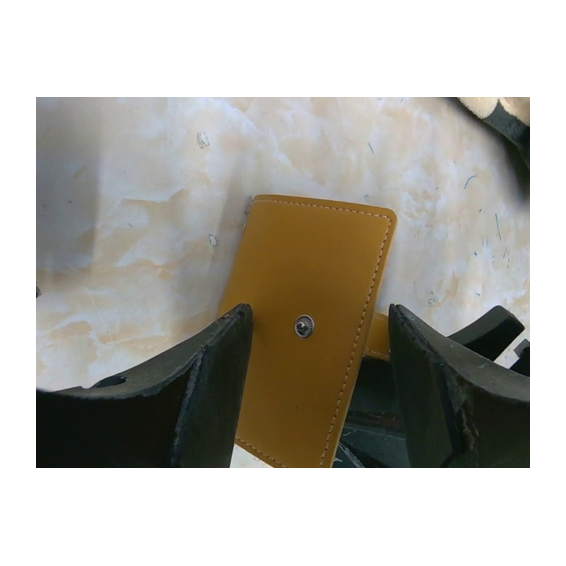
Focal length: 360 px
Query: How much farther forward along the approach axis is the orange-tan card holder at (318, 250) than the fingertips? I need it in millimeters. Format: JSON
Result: {"result_mm": 22}
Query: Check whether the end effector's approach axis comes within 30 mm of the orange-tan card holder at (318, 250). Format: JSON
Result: {"result": true}
